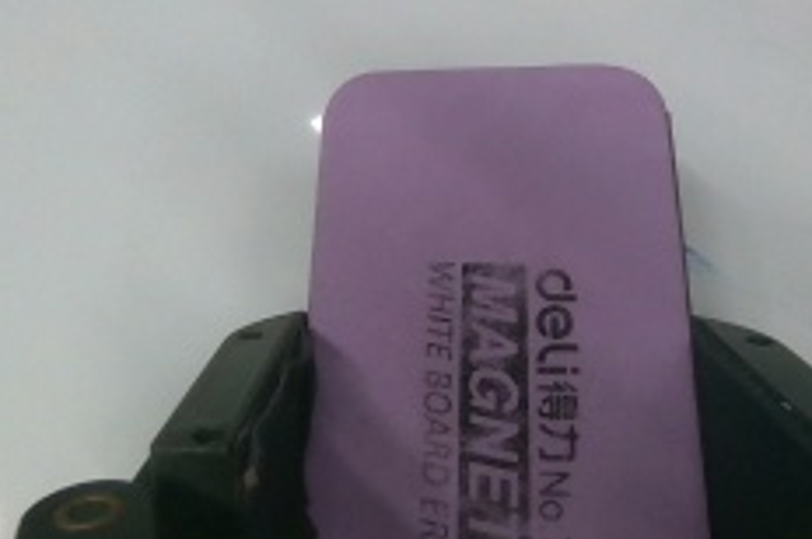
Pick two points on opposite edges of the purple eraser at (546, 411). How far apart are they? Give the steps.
Actual span ≈ 4.2 cm
Endpoints: (316, 411), (694, 411)
Span in the image = 694 - 316 = 378 px
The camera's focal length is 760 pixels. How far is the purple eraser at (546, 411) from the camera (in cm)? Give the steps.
Distance from the camera = focal length × actual span / span in the image = 760 × 4.2 / 378 = 8.4 cm
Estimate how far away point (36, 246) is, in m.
0.142
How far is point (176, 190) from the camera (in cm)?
14.4
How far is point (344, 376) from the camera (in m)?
0.087
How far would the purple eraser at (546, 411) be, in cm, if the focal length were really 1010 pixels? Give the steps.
Distance from the camera = focal length × actual span / span in the image = 1010 × 4.2 / 378 = 11.2 cm
